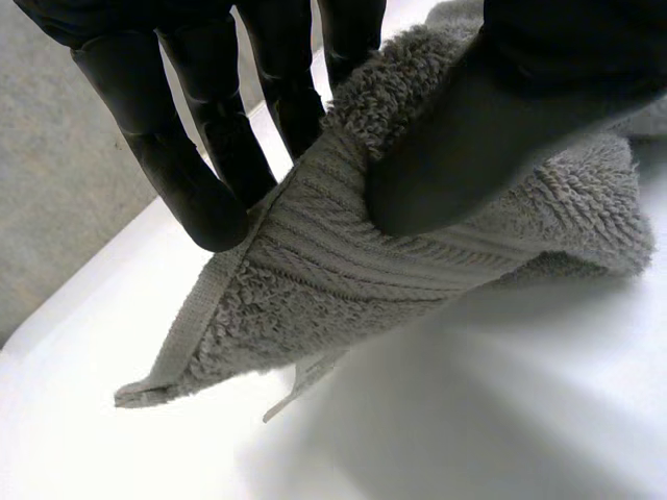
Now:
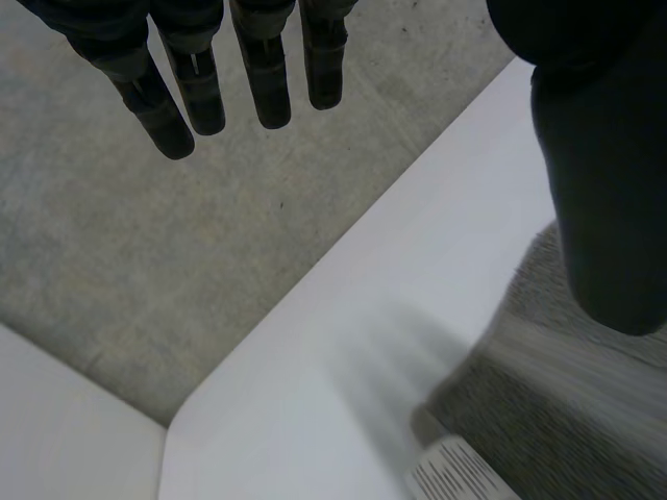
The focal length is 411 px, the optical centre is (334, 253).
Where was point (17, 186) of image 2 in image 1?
out of view
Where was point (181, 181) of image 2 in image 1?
[6, 113]
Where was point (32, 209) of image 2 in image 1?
out of view
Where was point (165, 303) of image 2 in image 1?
out of view
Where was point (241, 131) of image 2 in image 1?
[71, 71]
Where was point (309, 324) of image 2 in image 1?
[133, 247]
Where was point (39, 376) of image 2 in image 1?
out of view
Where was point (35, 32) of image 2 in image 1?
out of view
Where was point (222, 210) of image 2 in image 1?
[54, 145]
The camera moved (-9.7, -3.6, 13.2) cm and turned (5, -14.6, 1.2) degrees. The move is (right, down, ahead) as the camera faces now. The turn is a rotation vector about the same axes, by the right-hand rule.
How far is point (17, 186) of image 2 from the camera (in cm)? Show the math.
Same point in image 1: out of view, so can't triangulate
Estimated depth ≈ 49.2 cm
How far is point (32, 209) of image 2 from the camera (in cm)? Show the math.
Same point in image 1: out of view, so can't triangulate
Estimated depth ≈ 50.2 cm
